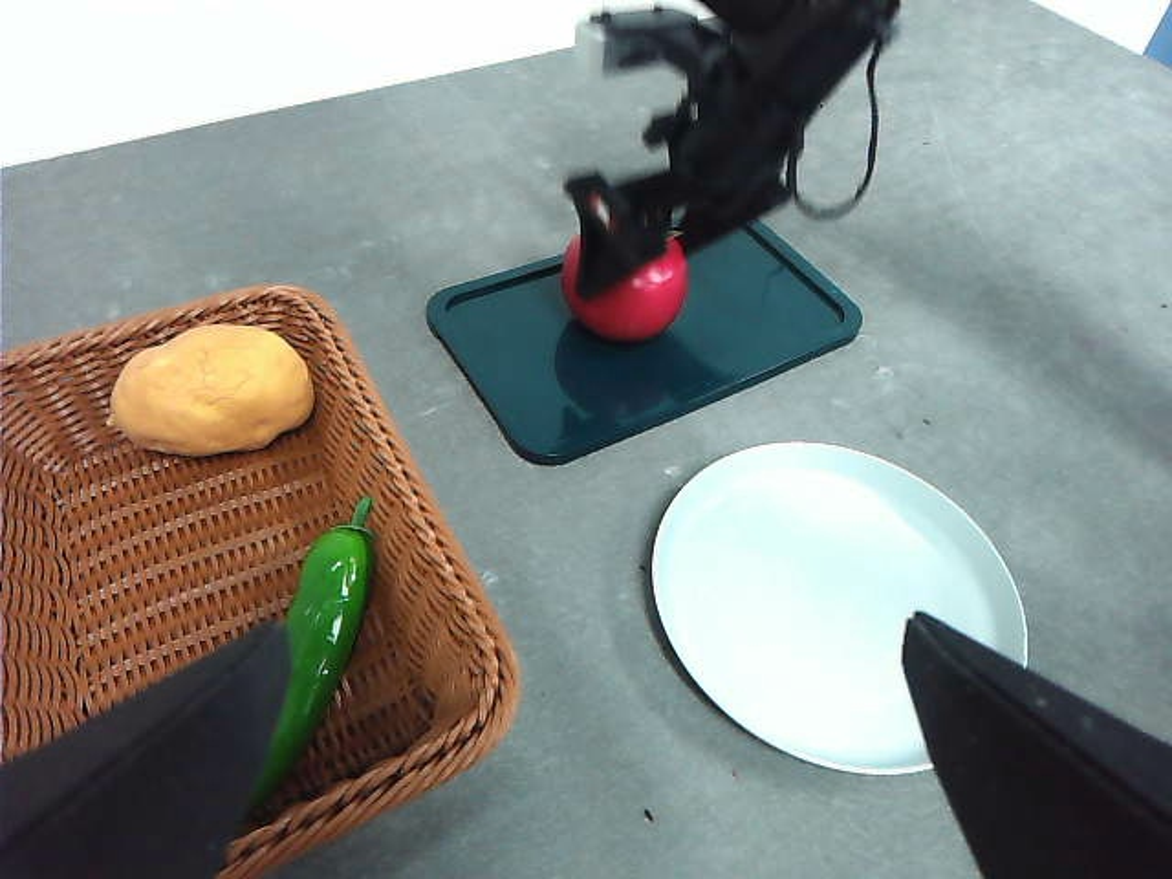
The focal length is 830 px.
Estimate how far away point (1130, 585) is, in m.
0.46
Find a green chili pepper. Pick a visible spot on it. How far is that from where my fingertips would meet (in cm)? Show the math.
Where the fingertips would meet: at (606, 640), depth ≈ 12.3 cm
Green chili pepper: at (325, 632), depth ≈ 36.0 cm
Forward = object depth − fingertip depth = 36.0 − 12.3 = 23.7 cm
Right of the fingertips ≈ -11.9 cm
Down from the fingertips ≈ 5.3 cm
Straight-line distance = √(forward² + right² + down²) = √(23.7² + (-11.9)² + 5.3²) = 27.0 cm
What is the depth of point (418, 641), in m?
0.37
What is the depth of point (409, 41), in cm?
73.2
